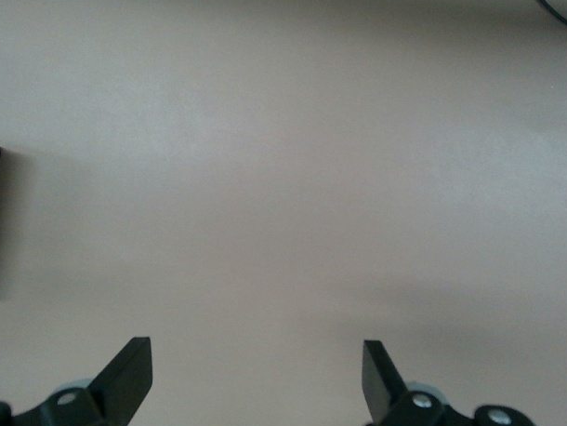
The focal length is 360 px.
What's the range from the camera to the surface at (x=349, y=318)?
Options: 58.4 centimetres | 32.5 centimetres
58.4 centimetres
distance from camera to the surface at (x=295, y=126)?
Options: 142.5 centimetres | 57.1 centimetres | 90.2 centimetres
57.1 centimetres
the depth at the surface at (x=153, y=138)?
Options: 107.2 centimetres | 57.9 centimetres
57.9 centimetres
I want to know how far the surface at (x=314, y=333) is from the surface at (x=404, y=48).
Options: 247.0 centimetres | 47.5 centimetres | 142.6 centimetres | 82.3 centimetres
47.5 centimetres
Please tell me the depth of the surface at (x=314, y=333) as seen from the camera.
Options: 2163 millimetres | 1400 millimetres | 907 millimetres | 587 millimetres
587 millimetres
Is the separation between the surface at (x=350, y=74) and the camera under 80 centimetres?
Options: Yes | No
Yes
